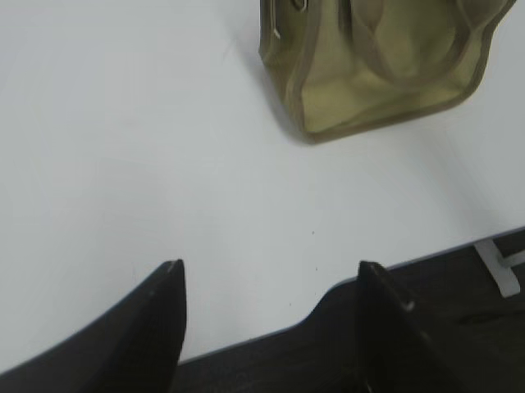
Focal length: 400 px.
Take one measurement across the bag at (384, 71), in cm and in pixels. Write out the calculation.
Actual size ≈ 24.6 cm
Endpoints: (266, 71), (484, 71)
Apparent size = 484 - 266 = 218 px
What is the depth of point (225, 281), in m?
0.369
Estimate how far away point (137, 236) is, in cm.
38.6
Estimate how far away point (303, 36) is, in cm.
39.0
